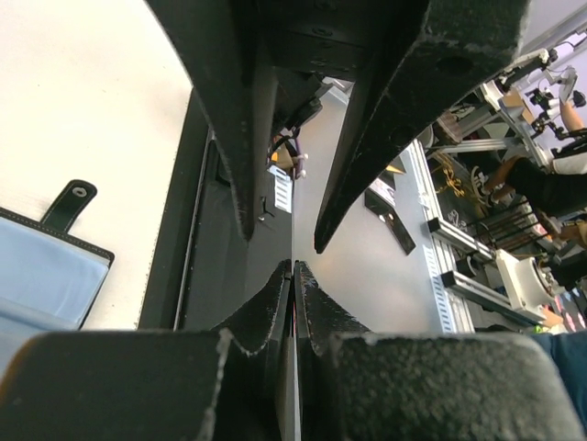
Seen from the camera, point (149,264) lies at a depth of 32.9 cm.
Seen from the camera, point (417,72) lies at a depth of 8.3 cm.
Seen from the camera, point (235,48) lies at a depth of 8.9 cm.
Seen from the camera, point (475,204) lies at a depth of 345.2 cm.
Seen from the camera, point (423,287) lies at a depth of 64.2 cm.
